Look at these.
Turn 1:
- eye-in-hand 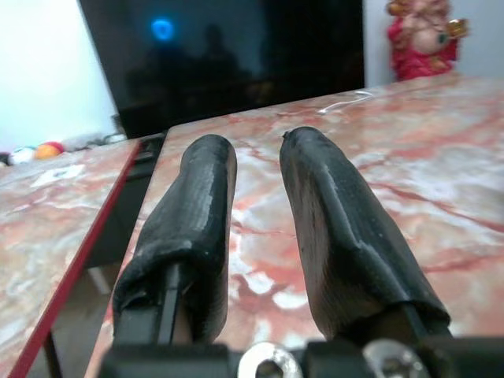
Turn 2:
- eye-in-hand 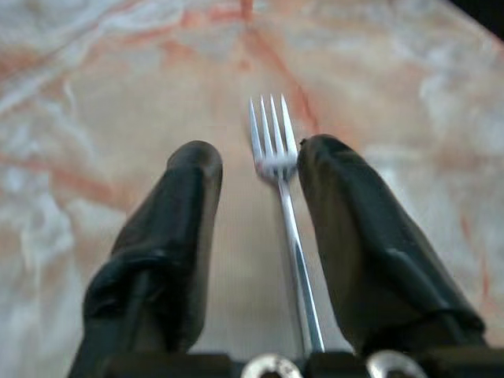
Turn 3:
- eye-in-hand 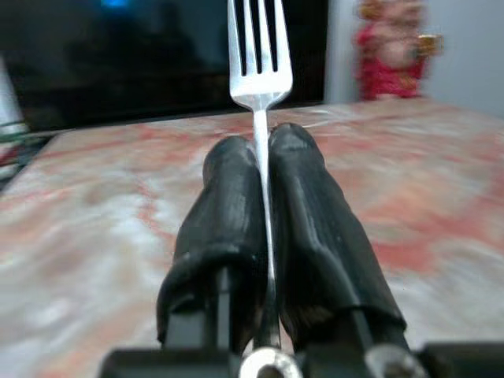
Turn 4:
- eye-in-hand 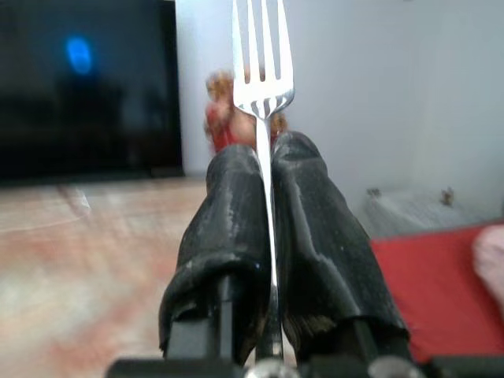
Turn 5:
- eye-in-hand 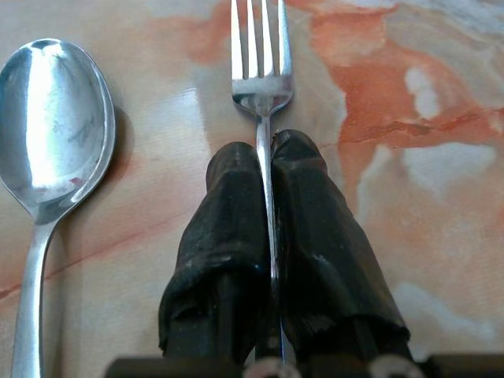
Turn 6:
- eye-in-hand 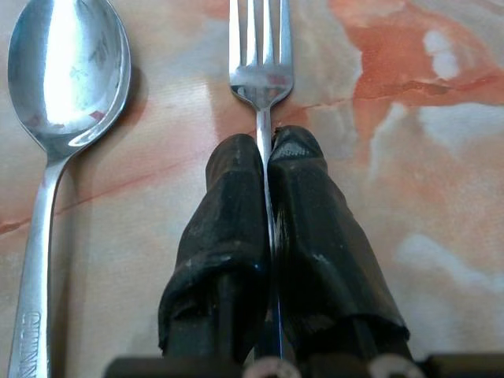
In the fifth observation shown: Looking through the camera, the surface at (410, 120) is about 126 mm away.
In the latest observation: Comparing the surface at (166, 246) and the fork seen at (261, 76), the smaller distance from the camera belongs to the surface at (166, 246).
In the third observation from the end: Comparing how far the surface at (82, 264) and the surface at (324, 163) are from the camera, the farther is the surface at (82, 264).
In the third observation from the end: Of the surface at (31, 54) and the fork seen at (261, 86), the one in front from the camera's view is the fork seen at (261, 86).
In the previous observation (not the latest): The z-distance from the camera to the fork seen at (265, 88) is 126 mm.
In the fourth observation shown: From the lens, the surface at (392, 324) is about 68 mm away.
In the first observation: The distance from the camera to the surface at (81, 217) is 511 mm.
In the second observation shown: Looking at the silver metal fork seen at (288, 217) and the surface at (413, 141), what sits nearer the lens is the silver metal fork seen at (288, 217).
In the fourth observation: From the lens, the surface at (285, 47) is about 128 mm away.
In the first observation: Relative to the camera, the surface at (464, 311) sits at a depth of 240 mm.
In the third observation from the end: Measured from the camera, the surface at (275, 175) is 83 mm away.
